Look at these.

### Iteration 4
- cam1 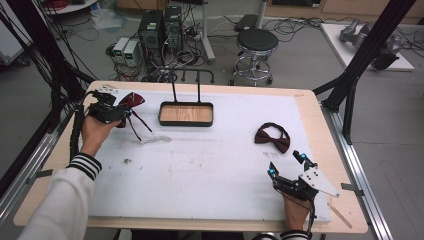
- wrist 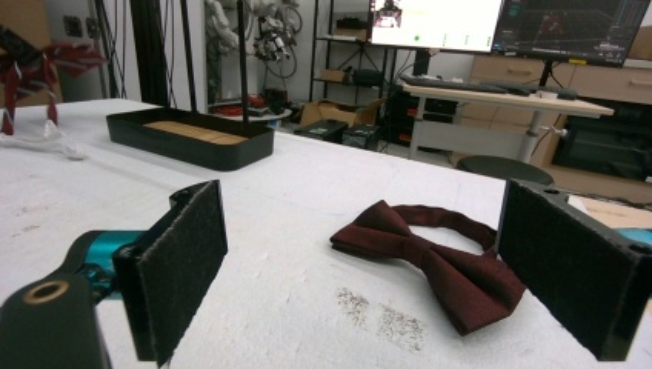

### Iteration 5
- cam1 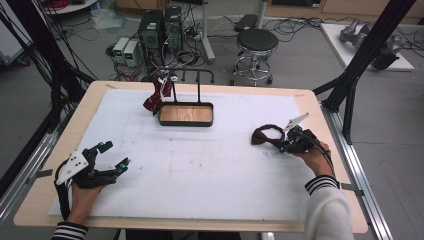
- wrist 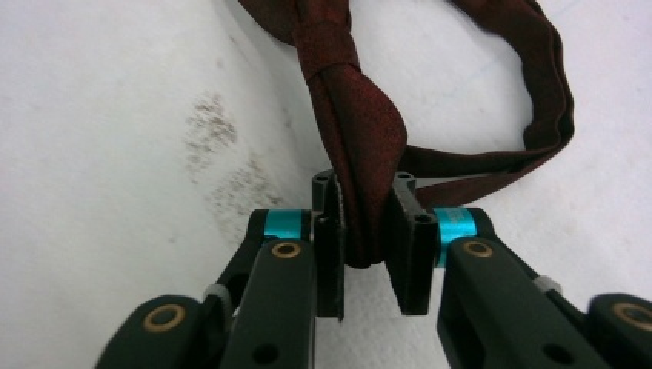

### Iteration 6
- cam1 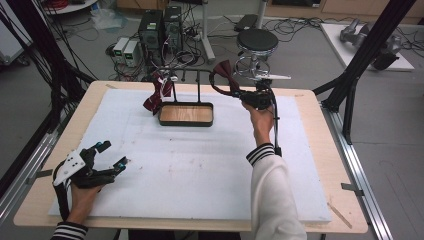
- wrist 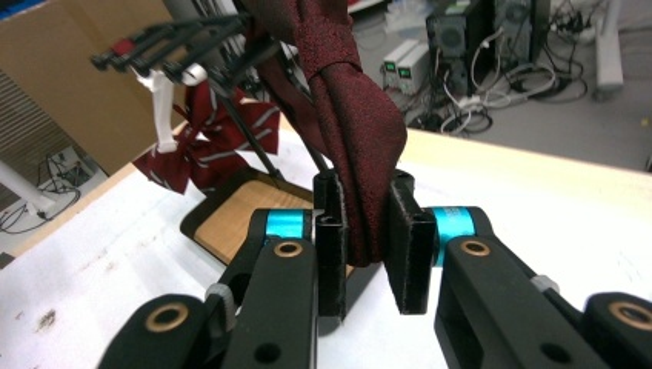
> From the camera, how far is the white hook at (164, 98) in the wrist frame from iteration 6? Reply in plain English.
The distance from the camera to the white hook at (164, 98) in the wrist frame from iteration 6 is 27.2 cm.
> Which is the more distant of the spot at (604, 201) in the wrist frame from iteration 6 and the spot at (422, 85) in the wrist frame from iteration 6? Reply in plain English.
Between the spot at (604, 201) in the wrist frame from iteration 6 and the spot at (422, 85) in the wrist frame from iteration 6, the more distant from the lens is the spot at (422, 85) in the wrist frame from iteration 6.
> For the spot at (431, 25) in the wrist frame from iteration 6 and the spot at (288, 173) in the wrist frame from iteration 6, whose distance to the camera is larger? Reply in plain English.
Seen from the camera, of the spot at (431, 25) in the wrist frame from iteration 6 and the spot at (288, 173) in the wrist frame from iteration 6 the further one is the spot at (431, 25) in the wrist frame from iteration 6.
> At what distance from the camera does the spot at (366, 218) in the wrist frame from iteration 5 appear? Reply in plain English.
From where the picture was taken, the spot at (366, 218) in the wrist frame from iteration 5 is about 8.7 cm away.
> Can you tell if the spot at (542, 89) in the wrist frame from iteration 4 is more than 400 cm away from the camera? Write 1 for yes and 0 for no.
0
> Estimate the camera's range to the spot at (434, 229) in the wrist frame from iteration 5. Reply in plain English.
Along the camera's viewing axis, the spot at (434, 229) in the wrist frame from iteration 5 is 7.2 cm out.
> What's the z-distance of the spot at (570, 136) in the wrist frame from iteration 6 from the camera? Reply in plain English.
Along the camera's viewing axis, the spot at (570, 136) in the wrist frame from iteration 6 is 113.4 cm out.
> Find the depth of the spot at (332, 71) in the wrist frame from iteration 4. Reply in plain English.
The estimated depth of the spot at (332, 71) in the wrist frame from iteration 4 from the camera is 308.1 cm.
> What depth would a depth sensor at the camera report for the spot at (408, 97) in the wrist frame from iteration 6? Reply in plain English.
The distance between the lens and the spot at (408, 97) in the wrist frame from iteration 6 is 159.9 cm.
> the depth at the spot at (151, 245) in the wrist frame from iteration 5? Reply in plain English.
The spot at (151, 245) in the wrist frame from iteration 5 lies at roughly 10.9 cm from the camera.
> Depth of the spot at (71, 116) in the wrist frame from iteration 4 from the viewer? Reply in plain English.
From where the picture was taken, the spot at (71, 116) in the wrist frame from iteration 4 is about 51.1 cm away.
